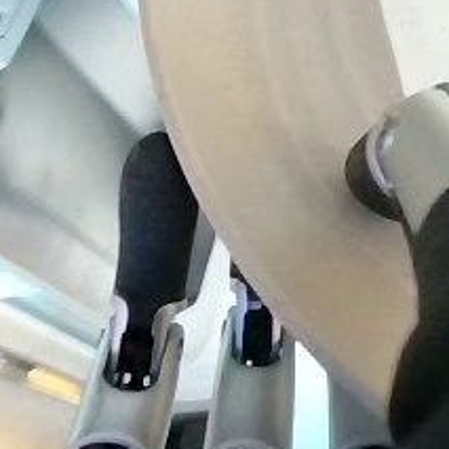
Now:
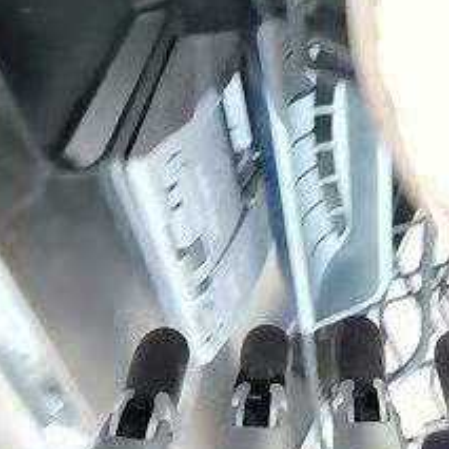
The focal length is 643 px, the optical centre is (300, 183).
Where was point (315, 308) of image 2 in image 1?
out of view
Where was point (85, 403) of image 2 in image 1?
out of view
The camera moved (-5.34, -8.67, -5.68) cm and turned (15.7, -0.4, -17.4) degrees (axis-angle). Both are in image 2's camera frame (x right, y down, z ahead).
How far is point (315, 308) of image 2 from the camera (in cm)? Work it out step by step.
Same point in image 1: out of view, so can't triangulate
Estimated depth ~ 30.9 cm
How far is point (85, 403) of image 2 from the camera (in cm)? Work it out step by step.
Same point in image 1: out of view, so can't triangulate
Estimated depth ~ 22.4 cm
